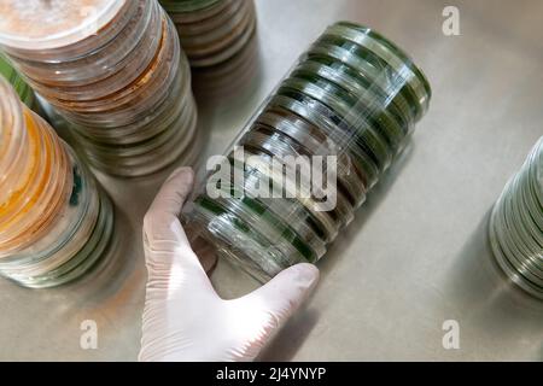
Seen from the camera, the stack of petri dishes at <305, 126> lies at a depth of fifty-four centimetres.
Going straight from the white latex glove at <194, 296> to the stack of petri dishes at <305, 126> covers twelve centimetres.
From one end to the other, the stack of petri dishes at <305, 126> is roughly sixteen centimetres.
From the image, the width of the stack of petri dishes at <305, 126> is estimated at eight centimetres.
